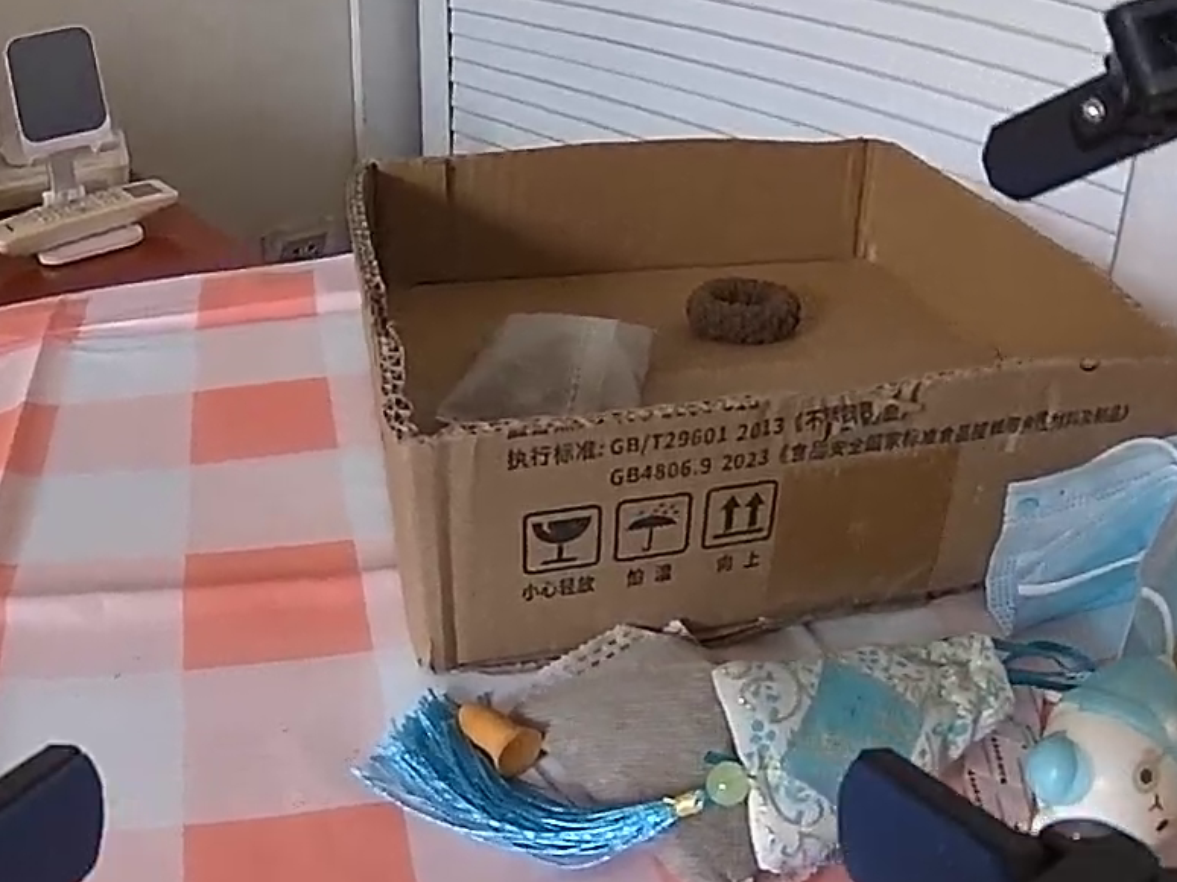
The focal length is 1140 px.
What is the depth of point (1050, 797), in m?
0.23
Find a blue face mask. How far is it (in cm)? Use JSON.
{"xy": [1083, 549], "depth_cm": 29.9}
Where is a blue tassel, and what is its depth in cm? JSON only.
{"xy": [513, 800], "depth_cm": 26.7}
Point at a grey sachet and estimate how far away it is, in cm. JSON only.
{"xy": [551, 370], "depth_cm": 38.3}
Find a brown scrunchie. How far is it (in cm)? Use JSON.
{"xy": [738, 309], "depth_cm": 44.0}
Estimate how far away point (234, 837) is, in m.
0.27
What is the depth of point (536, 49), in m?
0.94
